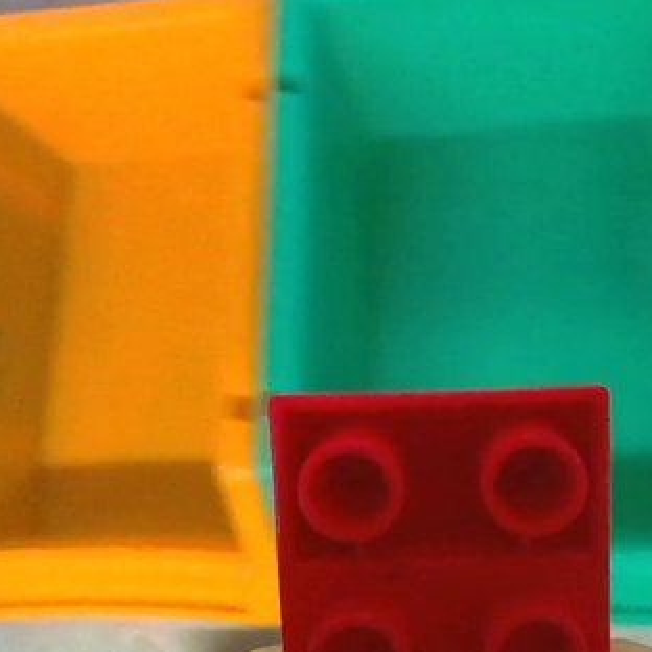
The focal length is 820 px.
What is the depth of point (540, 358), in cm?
27.1
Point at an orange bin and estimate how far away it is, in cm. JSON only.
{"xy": [42, 437], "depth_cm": 29.0}
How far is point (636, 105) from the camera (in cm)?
27.3
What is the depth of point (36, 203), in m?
0.29
